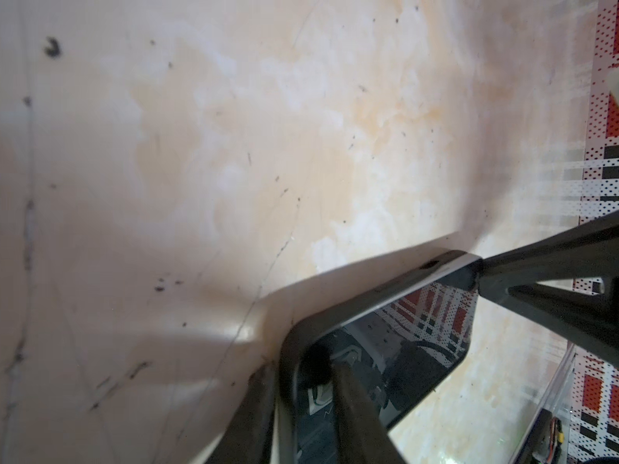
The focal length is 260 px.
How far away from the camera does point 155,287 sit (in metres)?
0.07

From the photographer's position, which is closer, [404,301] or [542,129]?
[404,301]

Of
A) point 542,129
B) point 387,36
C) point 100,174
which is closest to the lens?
point 100,174

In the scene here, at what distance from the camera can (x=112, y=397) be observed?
0.07 m

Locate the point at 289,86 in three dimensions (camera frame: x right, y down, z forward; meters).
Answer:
(-0.007, -0.047, 0.090)

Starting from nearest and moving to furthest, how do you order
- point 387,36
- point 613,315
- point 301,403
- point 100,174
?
point 100,174 < point 301,403 < point 387,36 < point 613,315

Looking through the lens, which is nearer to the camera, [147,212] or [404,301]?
[147,212]

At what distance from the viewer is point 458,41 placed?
0.15 m

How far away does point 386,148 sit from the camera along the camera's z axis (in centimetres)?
12.5

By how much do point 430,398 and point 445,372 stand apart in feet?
0.12

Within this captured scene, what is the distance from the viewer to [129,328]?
7.0 cm

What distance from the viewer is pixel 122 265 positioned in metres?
0.07

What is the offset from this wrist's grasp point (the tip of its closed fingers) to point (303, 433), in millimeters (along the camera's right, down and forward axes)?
(0, 20, 3)

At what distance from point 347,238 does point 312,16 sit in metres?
0.08

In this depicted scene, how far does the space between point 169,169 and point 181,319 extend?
0.136ft

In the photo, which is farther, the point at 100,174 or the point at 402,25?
the point at 402,25

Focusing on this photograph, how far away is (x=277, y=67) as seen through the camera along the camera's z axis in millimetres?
87

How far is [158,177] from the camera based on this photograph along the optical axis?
70 millimetres

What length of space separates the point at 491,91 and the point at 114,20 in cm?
22.2

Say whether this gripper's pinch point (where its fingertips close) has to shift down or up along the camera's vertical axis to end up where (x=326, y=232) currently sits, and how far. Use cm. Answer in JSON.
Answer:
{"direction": "up", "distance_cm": 5.0}

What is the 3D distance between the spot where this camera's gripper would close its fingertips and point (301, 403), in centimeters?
0.8

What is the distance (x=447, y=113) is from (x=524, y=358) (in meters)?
0.30

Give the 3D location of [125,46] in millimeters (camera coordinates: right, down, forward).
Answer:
(-45, -43, 63)

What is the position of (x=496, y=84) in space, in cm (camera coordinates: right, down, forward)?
(13.7, -10.1, 19.3)

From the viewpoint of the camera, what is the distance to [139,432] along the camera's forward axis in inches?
2.94

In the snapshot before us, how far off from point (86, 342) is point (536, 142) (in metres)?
0.36

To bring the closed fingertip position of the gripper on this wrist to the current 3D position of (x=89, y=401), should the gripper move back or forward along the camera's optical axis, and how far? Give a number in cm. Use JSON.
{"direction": "back", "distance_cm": 2.8}
